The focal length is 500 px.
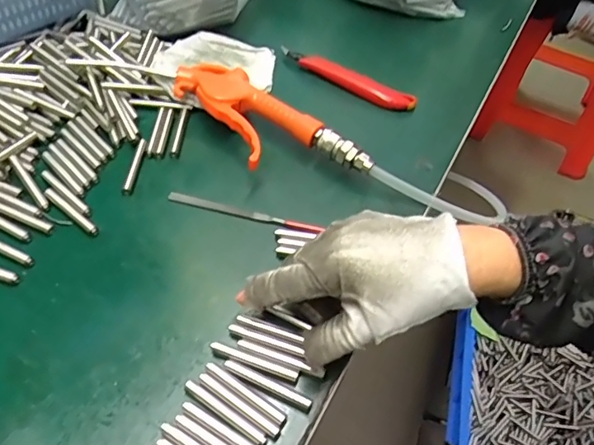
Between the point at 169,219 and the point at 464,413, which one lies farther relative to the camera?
the point at 464,413

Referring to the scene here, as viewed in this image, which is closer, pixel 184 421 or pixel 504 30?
pixel 184 421

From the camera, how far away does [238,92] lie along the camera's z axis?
0.443 m

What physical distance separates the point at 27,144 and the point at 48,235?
0.328 feet

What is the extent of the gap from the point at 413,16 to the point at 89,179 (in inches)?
16.31

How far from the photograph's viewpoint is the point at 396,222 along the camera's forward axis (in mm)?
302

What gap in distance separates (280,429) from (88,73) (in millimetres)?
358

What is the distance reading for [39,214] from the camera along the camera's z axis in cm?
37.8

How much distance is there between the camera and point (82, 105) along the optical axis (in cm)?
45.0

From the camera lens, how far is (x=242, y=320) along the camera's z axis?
332 mm

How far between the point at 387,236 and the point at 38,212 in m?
0.264

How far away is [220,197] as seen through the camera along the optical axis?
0.417 m

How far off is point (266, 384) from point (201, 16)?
391mm

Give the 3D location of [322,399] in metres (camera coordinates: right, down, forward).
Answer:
(0.015, 0.108, 0.304)

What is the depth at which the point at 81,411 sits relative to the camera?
29.4 centimetres

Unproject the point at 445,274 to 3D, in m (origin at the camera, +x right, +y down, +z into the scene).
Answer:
(0.080, 0.028, 0.267)

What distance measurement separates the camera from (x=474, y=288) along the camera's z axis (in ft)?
0.901

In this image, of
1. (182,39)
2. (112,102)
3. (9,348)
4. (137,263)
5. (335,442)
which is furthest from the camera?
(335,442)

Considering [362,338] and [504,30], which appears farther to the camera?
[504,30]

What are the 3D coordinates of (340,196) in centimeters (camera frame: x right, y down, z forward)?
(3.7, -2.2, 42.9)

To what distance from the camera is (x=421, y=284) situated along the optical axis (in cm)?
27.0

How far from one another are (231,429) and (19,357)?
14.3cm

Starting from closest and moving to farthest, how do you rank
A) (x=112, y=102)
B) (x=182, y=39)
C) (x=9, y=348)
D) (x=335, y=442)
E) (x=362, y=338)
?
(x=362, y=338) → (x=9, y=348) → (x=112, y=102) → (x=182, y=39) → (x=335, y=442)
